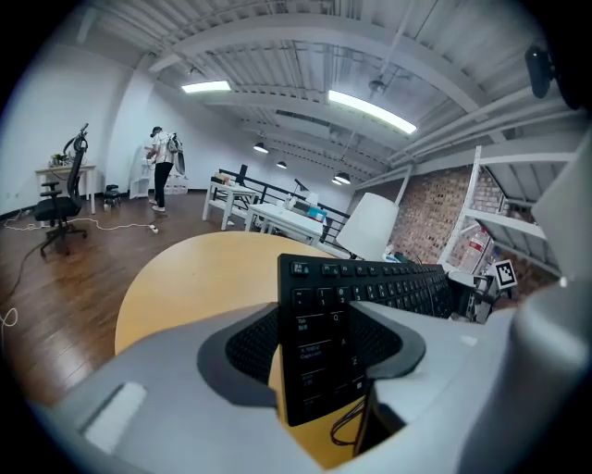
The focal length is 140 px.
(1) Is the camera closer to the surface at column 198, row 230 than to the surface at column 191, row 305?
Solution: No
(2) In the actual world, the surface at column 330, row 141 is how far from the surface at column 377, row 140? (Unit: metres)
Solution: 2.05
(3) Kindly provide the distance between the surface at column 215, row 220 and the surface at column 413, row 183. (Unit: metres)
Solution: 4.26
(4) Need to know if the surface at column 215, row 220 is further from the camera than the surface at column 330, row 141.
Solution: No
(5) how far the surface at column 198, row 230 from the surface at column 191, row 305
(Unit: metres)
Solution: 2.27
